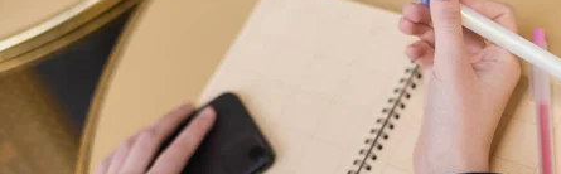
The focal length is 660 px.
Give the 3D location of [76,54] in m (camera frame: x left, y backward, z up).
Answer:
(0.39, -1.29, 0.06)

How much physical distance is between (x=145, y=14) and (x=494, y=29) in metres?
0.43

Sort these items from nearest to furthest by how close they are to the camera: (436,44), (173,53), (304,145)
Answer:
(436,44)
(304,145)
(173,53)

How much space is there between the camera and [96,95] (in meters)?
0.77

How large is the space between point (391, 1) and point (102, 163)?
1.14 ft

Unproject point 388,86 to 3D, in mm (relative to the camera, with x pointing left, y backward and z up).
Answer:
(-102, -609, 1)

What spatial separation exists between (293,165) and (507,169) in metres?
0.20

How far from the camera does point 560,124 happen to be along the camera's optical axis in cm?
51

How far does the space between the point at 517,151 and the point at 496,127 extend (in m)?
0.03

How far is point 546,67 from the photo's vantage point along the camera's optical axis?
49 centimetres

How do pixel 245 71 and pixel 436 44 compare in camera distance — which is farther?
pixel 245 71

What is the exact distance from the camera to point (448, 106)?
1.66ft

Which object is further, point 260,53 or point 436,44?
point 260,53

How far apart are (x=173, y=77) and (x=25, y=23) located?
0.21 metres

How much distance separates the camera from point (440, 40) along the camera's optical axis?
1.65 feet

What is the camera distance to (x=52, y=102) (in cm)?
134

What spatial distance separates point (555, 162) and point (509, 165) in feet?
0.11

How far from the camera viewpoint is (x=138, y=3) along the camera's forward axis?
32.9 inches

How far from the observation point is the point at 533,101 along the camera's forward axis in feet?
1.75

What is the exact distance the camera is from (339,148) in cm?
60

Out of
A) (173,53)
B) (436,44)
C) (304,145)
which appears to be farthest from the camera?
(173,53)

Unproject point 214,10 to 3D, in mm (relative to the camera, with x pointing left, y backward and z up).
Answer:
(74, -745, 86)

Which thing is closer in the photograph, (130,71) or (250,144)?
(250,144)
